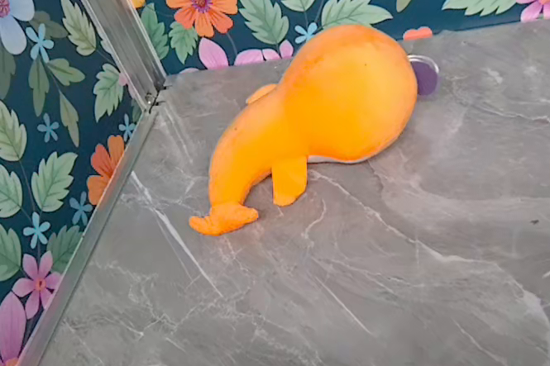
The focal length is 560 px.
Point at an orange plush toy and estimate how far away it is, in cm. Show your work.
Position in the image: (336, 111)
Edges: (201, 231), (399, 45)
Size in pixels = √((399 − 201)² + (231 − 45)²) = 272 px
True size ≈ 22.4 cm
Distance = focal length × true size ÷ size in pixels = 560 × 22.4 ÷ 272 = 46.1 cm
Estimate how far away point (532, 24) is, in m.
0.56
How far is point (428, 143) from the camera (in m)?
0.49
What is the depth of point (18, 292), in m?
0.53
